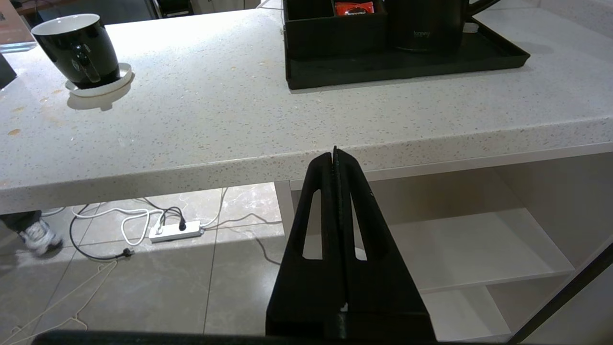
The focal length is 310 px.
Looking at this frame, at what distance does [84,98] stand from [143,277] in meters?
0.961

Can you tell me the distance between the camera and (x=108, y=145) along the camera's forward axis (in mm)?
370

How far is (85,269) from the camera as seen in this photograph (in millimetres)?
1254

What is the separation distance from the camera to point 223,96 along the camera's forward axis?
42.8 centimetres

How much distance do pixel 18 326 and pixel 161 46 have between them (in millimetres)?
1222

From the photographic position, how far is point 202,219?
4.547 ft

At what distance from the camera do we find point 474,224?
2.384ft

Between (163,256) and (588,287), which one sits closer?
(588,287)

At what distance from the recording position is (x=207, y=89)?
44.4 centimetres

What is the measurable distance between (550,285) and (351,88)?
0.685m

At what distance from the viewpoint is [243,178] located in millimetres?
340

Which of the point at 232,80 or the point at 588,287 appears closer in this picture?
the point at 232,80

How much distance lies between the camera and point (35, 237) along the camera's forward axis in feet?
4.512

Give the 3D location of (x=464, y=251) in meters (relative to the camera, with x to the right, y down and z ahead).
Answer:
(0.345, 0.162, 0.685)

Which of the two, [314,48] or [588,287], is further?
[588,287]

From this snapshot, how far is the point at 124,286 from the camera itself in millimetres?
1192

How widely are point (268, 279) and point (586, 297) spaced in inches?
36.06

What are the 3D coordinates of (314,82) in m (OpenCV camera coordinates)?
(0.008, -0.131, 0.423)

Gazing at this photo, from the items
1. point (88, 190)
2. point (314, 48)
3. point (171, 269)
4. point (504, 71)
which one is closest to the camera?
point (88, 190)

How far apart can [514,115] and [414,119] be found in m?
0.112

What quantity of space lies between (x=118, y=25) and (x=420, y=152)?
710mm

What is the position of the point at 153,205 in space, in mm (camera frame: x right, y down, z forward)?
(-728, 128, 1455)

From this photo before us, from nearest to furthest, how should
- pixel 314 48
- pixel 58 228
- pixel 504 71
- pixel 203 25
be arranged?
pixel 504 71, pixel 314 48, pixel 203 25, pixel 58 228
